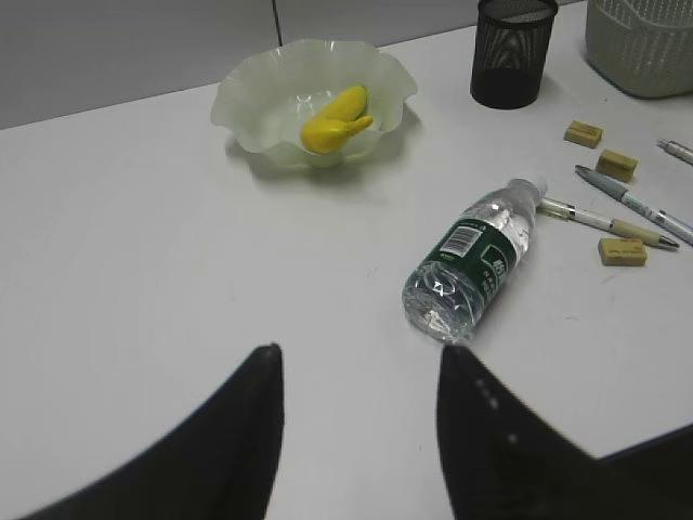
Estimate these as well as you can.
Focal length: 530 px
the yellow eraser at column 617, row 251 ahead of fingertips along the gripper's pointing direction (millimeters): 312
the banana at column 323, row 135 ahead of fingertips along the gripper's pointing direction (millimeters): 385
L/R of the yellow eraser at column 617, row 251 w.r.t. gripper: right
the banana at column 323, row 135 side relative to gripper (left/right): left
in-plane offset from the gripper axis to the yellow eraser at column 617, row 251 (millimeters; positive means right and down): (219, 93)
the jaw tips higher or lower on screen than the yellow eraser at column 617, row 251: lower
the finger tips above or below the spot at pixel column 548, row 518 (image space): above
